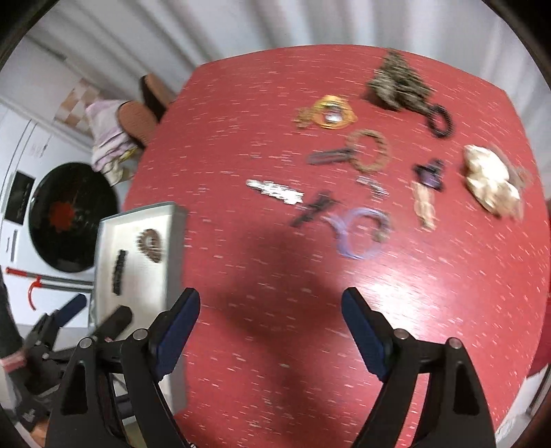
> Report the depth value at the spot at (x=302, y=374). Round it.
19cm
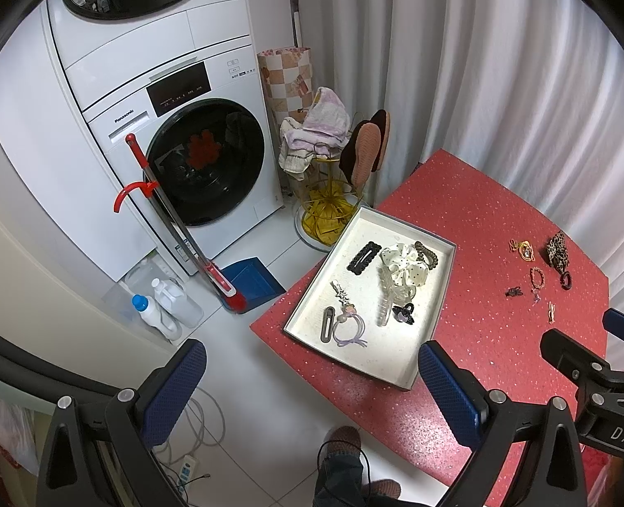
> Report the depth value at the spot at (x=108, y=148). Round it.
52cm
